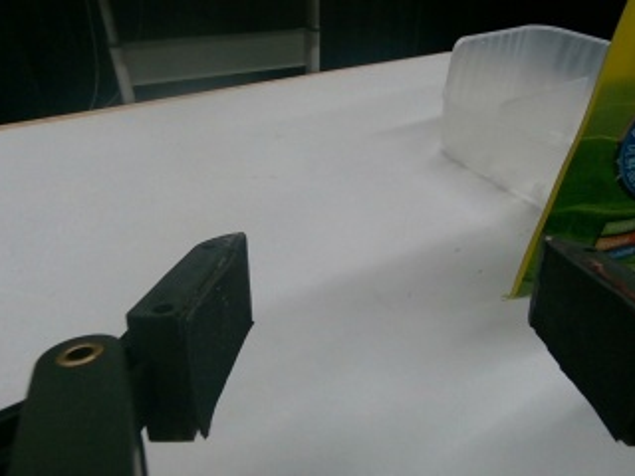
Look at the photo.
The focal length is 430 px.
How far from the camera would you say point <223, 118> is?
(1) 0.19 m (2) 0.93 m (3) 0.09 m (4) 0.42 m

(4)

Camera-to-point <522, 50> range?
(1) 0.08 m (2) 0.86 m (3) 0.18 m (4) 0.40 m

(4)

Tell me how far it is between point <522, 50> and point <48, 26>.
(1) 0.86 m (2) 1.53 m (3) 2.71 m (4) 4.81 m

(2)

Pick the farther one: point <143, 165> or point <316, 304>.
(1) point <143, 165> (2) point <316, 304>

(1)

